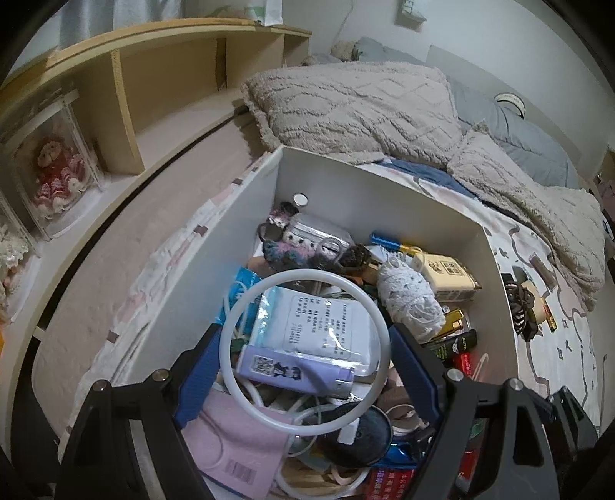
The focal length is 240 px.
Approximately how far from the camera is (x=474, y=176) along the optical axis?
1.492 feet

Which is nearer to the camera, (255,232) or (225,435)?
(225,435)

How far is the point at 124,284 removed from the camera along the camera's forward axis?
0.231 metres

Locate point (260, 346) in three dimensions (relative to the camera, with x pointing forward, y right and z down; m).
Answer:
(0.160, -0.032, 0.059)

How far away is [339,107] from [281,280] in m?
0.446

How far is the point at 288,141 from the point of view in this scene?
38.6 centimetres

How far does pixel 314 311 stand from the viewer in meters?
0.180

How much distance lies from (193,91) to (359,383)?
931 mm

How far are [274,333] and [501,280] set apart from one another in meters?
0.222

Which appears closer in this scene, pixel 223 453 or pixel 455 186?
pixel 223 453

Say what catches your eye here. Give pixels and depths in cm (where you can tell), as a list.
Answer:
- white box [384,199]: 25.0 cm
- lilac tube [292,371]: 14.2 cm
- white ring [304,272]
- printed packet [318,323]: 17.3 cm

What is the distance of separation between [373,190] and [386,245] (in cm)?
7.0

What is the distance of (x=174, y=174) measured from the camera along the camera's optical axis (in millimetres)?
376

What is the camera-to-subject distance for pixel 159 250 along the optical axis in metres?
0.250

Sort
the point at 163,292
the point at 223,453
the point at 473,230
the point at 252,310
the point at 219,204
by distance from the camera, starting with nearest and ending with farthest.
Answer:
1. the point at 223,453
2. the point at 252,310
3. the point at 163,292
4. the point at 473,230
5. the point at 219,204

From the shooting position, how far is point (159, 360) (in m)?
0.111

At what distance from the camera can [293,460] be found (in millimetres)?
140

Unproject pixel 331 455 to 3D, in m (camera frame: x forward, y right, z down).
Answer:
(0.111, 0.016, 0.118)
